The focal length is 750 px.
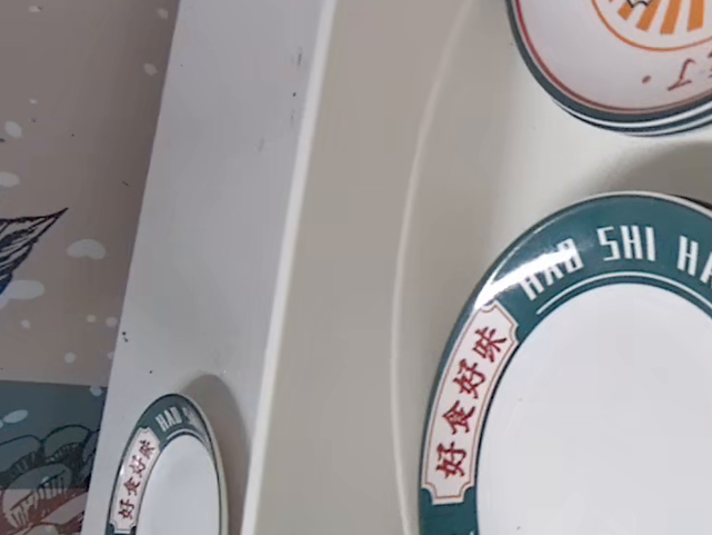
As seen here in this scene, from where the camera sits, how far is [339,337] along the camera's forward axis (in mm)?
300

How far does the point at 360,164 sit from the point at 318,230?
29mm

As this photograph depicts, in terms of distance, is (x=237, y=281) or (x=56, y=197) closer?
(x=237, y=281)

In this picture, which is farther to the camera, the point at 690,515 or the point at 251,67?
the point at 251,67

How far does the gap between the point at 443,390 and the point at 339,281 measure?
57 mm

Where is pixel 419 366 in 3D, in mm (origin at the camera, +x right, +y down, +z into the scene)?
(26, 38, 312)

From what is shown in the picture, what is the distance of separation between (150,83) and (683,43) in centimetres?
63.3

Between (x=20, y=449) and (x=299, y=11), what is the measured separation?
0.446m

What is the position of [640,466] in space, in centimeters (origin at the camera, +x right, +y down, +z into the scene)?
(9.1, 6.2, 23.2)

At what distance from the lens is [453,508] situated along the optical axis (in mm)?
296

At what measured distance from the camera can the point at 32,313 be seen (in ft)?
2.534

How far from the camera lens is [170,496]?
0.576m

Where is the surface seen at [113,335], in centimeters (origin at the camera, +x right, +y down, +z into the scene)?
(-20.3, 6.1, 80.3)

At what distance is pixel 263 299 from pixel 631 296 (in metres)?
0.316

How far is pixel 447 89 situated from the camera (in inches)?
12.45

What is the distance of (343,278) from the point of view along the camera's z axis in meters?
0.301

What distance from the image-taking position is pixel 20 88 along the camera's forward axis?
759 mm

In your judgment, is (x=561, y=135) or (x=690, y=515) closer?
(x=690, y=515)

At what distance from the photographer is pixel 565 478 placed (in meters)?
0.259

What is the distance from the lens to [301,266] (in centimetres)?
29.5

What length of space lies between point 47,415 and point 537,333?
1.976 feet

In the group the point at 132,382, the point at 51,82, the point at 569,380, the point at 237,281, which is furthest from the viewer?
the point at 51,82

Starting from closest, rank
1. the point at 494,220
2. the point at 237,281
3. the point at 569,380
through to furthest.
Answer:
the point at 569,380 → the point at 494,220 → the point at 237,281
